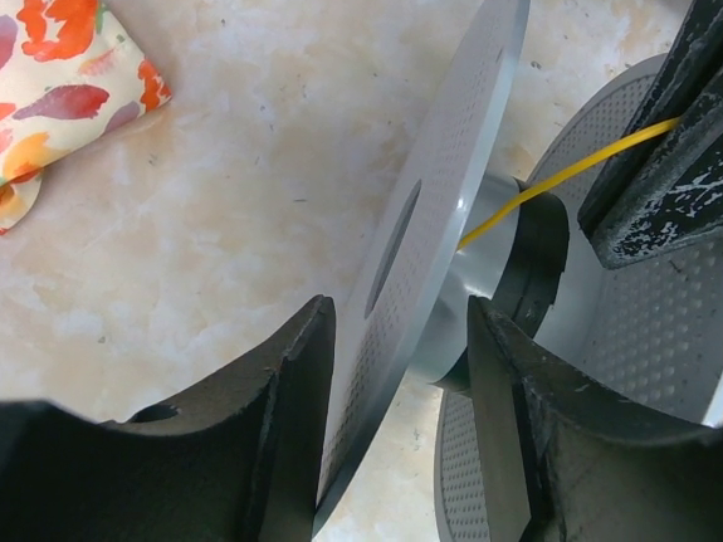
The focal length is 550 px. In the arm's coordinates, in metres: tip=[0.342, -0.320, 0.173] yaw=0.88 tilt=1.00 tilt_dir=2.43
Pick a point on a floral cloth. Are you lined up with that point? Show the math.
Floral cloth: pixel (5, 69)
Where the gripper would land if it went straight down: (401, 310)
Offset right in the image ≈ -0.176 m
Offset up in the image ≈ 0.106 m
Image right, in the arm's axes = (cos(yaw), sin(yaw)) = (cos(0.88), sin(0.88)) = (0.637, 0.771)
Image up, in the arm's axes = (-sin(yaw), cos(yaw)) = (-0.771, 0.637)
Move = offset right × image right + offset up × image up = -0.176 × (0.637, 0.771) + 0.106 × (-0.771, 0.637) = (-0.194, -0.068) m
Goal = tip + move = (0.342, -0.320) + (-0.194, -0.068) = (0.148, -0.388) m
Length of the move = √((-0.194)² + (-0.068)²) = 0.206 m
Lined up (within 0.02 m)? 0.206 ≥ 0.02, so no
